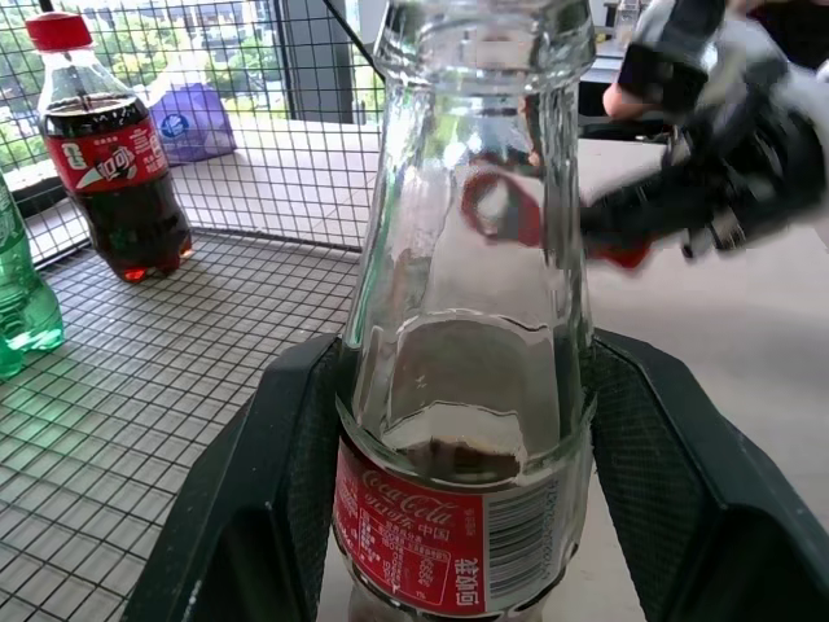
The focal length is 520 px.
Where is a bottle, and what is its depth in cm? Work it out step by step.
Position in the image: (96, 126)
Opposite edges: (56, 164), (152, 124)
Apparent size = √((152 - 56)² + (164 - 124)²) = 104 px
Real size ≈ 5.8 cm
Depth = focal length · real size / apparent size = 520 · 5.8 / 104 = 29.0 cm
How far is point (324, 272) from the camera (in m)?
0.342
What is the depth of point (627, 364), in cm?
8.1
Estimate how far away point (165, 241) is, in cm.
33.3
